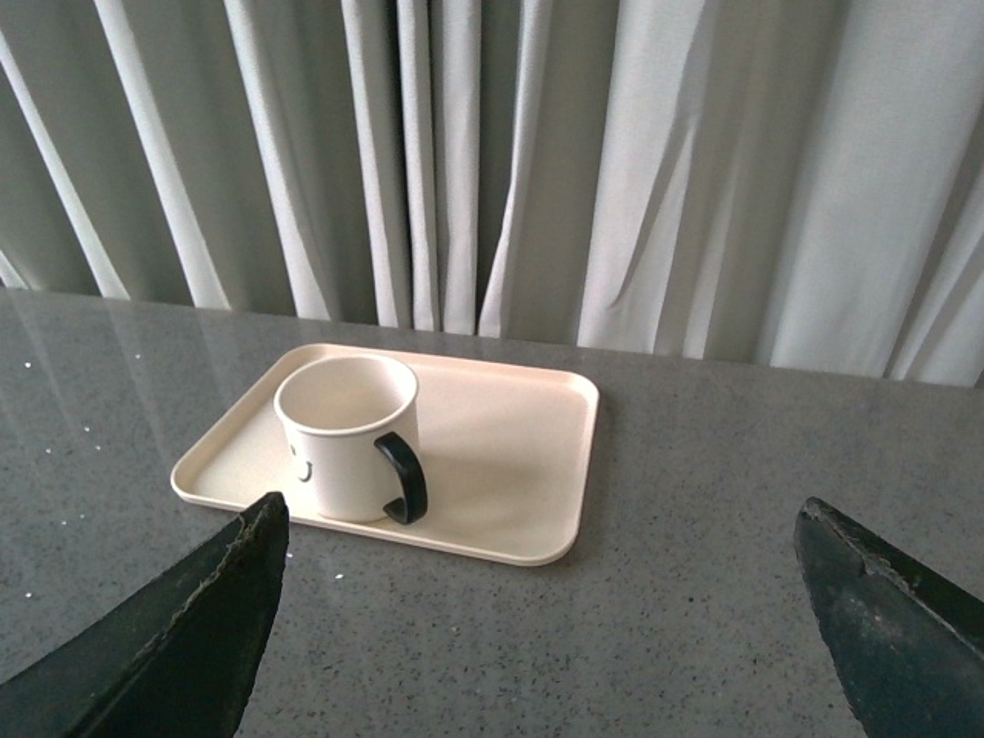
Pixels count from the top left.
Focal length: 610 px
The real-world length of the mug comes to approximately 4.7 in.
The estimated depth of the mug from the camera is 18.4 in.
The true width of the mug is 3.3 in.
